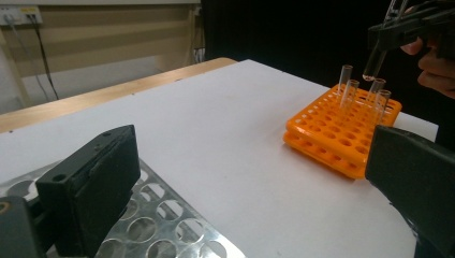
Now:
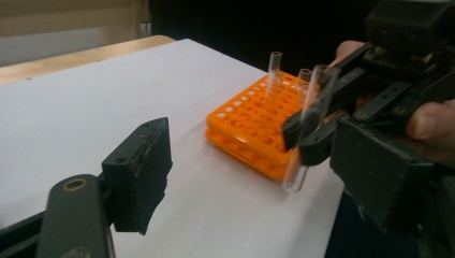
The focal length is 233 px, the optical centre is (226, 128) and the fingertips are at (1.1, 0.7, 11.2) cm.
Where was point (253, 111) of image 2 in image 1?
[328, 117]
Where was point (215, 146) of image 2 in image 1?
[293, 149]
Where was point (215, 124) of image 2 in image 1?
[294, 128]
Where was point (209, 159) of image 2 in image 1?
[288, 161]
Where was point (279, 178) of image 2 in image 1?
[359, 178]
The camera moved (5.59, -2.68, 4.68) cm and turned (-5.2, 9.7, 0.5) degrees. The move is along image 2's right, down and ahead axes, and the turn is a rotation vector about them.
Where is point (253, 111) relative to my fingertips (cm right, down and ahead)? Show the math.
In image 1: (328, 117)
Lens distortion: small
Corrected for the turn = (328, 117) rotated by (5.2, -9.7, -0.5) degrees = (284, 96)
Disparity in x = 284 − 253 = 31 px
Pixels from centre = 284 − 226 = 58 px
Depth = (focal length × move right − pixels from centre × move ahead) / disparity = (233 × 5.59 − 58 × 4.68) / 31 = (1302.47 − 271.44) / 31 = 1031.03 / 31 = 33.3 cm
Right of the camera = (x − centre x) × depth / focal length = (253 − 226) × 33.3 / 233 = 3.9 cm
Down from the camera = (y − centre y) × depth / focal length = (111 − 128) × 33.3 / 233 = -2.4 cm
Offset = (right, down, depth) − fingertips = (3.9, -2.4, 33.3) − (1.1, 0.7, 11.2) = (2.8, -3.1, 22.1) cm
Between the fingers? no
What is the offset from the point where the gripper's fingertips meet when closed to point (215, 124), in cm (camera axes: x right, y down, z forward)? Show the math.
In image 1: (294, 128)
Lens distortion: small
Corrected for the turn = (294, 128) rotated by (5.2, -9.7, -0.5) degrees = (253, 107)
Disparity in x = 253 − 215 = 38 px
Pixels from centre = 253 − 226 = 27 px
Depth = (focal length × move right − pixels from centre × move ahead) / disparity = (233 × 5.59 − 27 × 4.68) / 38 = (1302.47 − 126.36) / 38 = 1176.11 / 38 = 31.0 cm
Right of the camera = (x − centre x) × depth / focal length = (215 − 226) × 31.0 / 233 = -1.5 cm
Down from the camera = (y − centre y) × depth / focal length = (124 − 128) × 31.0 / 233 = -0.5 cm
Offset = (right, down, depth) − fingertips = (-1.5, -0.5, 31.0) − (1.1, 0.7, 11.2) = (-2.6, -1.2, 19.8) cm
Between the fingers? no
